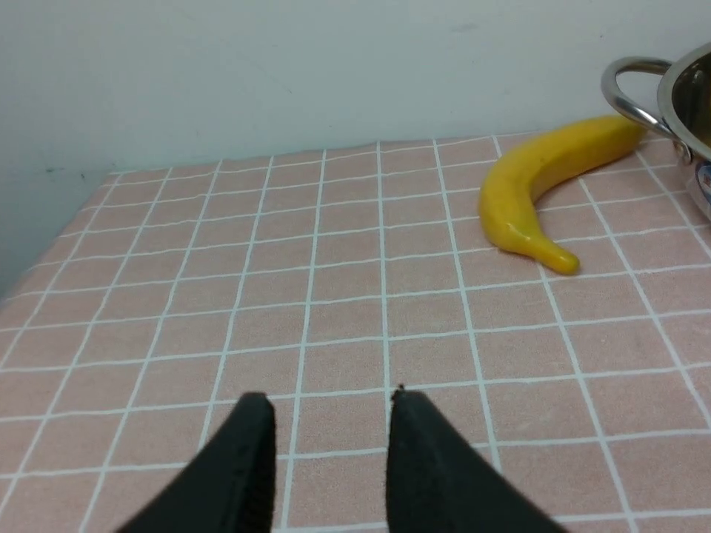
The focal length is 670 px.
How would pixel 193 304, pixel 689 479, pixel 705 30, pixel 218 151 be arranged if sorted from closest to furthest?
pixel 689 479, pixel 193 304, pixel 705 30, pixel 218 151

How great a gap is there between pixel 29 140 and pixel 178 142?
0.428ft

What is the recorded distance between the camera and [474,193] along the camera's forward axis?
1.540ft

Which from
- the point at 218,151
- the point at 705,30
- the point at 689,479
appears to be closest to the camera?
the point at 689,479

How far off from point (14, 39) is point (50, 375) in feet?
0.964

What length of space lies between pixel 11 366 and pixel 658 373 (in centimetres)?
34.6

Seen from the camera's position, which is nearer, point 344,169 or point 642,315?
point 642,315

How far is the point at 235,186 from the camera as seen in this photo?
527 millimetres

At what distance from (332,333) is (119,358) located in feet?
0.403

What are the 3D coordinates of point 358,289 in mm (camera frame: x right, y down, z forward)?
(2, 14, 399)

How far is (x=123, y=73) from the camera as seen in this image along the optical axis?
0.526 metres

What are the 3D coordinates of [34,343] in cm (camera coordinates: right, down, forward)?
(-19.4, 4.6, 39.5)

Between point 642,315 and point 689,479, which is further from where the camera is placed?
point 642,315

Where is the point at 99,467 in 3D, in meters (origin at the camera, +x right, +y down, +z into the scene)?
(-0.121, 0.095, 0.310)

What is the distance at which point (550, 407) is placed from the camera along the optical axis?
0.309 meters

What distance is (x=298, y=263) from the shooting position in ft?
1.408

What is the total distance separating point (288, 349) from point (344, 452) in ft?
0.261

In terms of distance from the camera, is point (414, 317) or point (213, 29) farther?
point (213, 29)

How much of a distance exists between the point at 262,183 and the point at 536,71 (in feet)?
0.737

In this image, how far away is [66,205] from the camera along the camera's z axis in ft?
1.984

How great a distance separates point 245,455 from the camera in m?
0.090

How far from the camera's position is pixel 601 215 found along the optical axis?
1.405ft

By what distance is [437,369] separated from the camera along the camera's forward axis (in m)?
0.336
